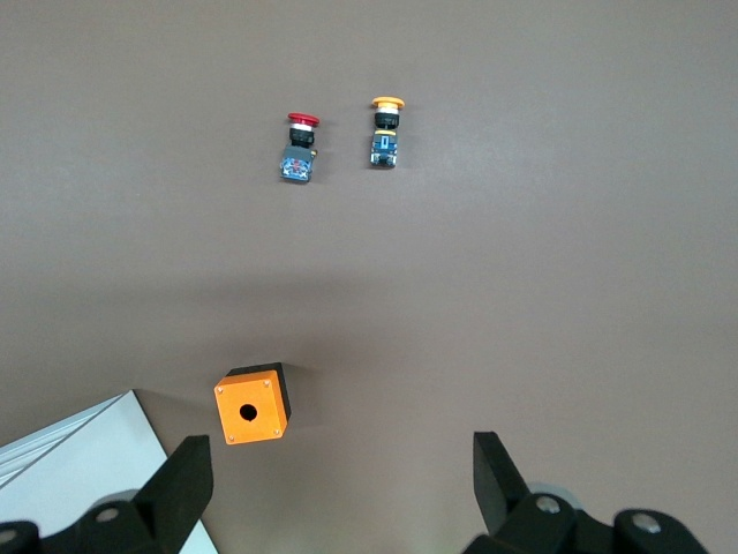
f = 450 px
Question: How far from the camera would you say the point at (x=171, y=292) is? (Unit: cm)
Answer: approximately 59.0 cm

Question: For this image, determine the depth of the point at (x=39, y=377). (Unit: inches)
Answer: approximately 24.0 in

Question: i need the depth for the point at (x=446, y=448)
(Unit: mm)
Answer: approximately 616 mm

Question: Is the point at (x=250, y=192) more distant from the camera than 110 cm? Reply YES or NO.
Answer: NO

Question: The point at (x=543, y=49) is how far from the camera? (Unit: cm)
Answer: approximately 53.5 cm

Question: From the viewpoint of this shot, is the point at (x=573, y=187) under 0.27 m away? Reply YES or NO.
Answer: NO

